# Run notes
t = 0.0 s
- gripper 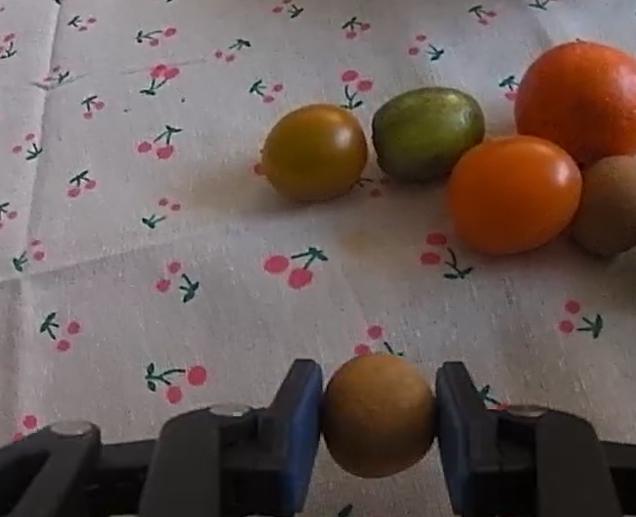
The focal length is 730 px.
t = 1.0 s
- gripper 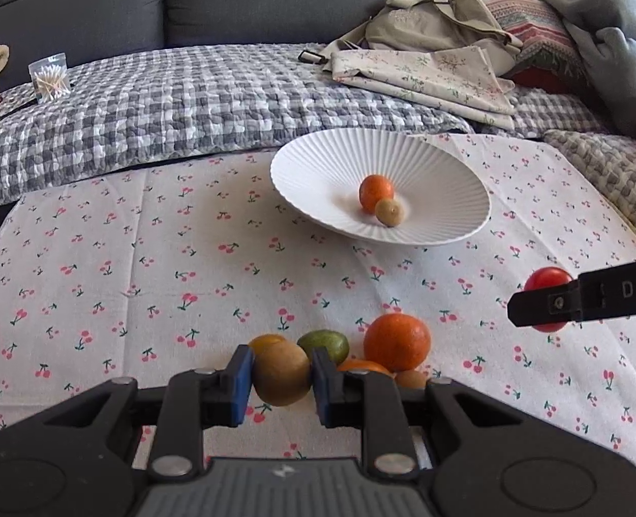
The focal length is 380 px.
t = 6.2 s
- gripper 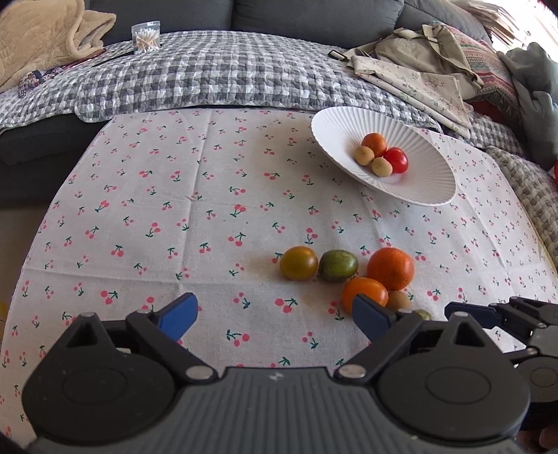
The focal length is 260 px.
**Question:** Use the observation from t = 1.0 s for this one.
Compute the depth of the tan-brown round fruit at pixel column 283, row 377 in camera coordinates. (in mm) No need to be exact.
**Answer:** about 136mm

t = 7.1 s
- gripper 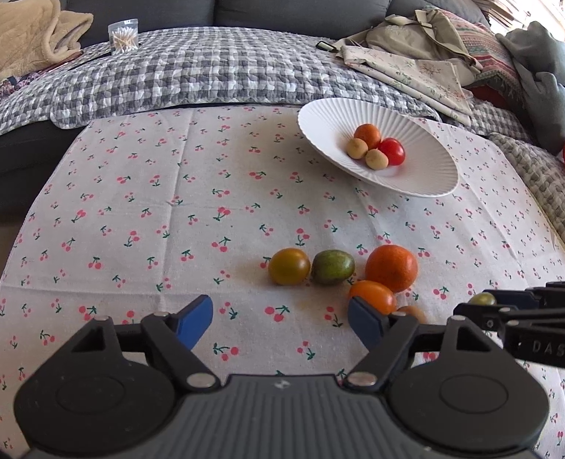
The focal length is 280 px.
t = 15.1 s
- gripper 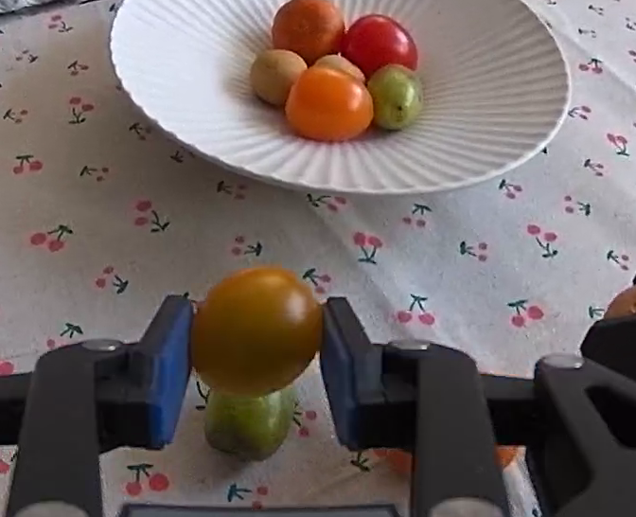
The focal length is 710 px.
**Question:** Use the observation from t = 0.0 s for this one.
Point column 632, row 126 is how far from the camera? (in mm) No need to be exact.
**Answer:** about 190mm

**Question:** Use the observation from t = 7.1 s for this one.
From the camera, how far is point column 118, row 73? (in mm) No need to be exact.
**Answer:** about 354mm

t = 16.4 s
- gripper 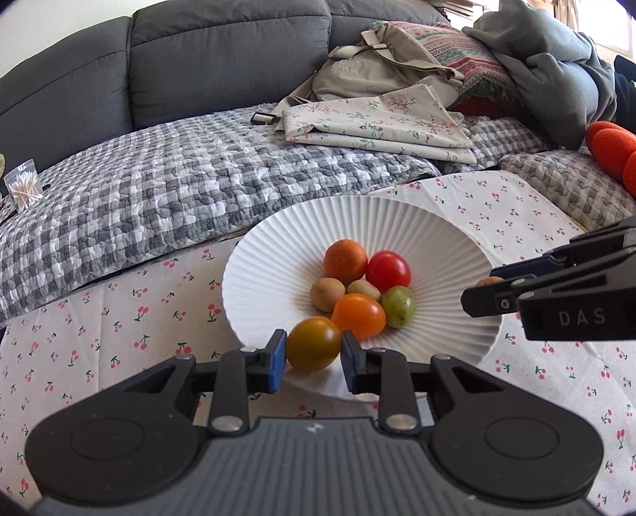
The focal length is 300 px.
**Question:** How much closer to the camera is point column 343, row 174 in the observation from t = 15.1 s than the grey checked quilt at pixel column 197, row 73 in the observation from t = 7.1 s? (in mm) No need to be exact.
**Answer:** 109mm

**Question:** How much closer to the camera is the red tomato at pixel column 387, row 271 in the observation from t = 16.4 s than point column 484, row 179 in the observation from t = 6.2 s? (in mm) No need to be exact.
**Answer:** 158mm

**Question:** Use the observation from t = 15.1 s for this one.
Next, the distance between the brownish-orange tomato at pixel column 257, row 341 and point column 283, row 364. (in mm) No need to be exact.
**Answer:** about 8mm

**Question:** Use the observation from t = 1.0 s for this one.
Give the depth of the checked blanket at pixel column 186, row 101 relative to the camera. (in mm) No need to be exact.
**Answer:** about 451mm

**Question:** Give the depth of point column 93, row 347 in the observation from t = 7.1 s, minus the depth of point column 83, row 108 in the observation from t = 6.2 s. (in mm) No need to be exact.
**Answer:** -277mm

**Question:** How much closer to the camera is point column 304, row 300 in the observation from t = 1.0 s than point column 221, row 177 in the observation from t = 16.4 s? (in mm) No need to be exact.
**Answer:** 47mm

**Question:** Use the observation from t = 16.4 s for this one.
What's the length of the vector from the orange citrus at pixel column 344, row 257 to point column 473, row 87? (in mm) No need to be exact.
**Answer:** about 578mm

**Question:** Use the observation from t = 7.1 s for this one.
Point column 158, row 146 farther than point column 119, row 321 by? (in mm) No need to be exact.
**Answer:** about 143mm

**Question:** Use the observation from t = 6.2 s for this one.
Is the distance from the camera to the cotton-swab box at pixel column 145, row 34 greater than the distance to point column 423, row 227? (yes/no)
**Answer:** yes

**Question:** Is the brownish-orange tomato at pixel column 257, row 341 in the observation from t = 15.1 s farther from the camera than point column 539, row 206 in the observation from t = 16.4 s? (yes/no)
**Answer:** no

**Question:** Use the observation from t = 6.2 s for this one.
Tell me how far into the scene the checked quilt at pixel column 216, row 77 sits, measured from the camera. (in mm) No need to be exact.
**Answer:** about 379mm

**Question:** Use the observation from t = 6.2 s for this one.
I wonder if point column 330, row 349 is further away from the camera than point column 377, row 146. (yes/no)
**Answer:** no

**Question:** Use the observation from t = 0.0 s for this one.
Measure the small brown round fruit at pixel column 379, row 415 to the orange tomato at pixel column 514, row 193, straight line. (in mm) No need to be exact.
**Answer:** about 78mm

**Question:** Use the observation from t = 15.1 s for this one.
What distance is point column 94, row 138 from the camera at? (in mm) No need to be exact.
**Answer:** about 315mm

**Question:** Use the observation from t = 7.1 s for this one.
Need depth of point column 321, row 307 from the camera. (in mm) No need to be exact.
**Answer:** about 203mm

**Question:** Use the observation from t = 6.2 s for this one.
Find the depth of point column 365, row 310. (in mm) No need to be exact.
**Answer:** about 127mm

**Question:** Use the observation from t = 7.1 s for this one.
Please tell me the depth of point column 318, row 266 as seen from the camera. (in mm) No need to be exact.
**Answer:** about 207mm

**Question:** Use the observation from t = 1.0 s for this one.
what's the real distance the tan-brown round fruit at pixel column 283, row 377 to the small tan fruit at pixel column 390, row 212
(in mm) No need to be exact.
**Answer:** about 225mm

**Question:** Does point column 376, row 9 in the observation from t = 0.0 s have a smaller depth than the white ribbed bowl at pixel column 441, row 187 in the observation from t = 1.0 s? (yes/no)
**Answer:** yes

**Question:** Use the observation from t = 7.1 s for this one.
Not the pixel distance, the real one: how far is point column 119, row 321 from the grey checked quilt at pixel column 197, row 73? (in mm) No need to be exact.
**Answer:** about 384mm

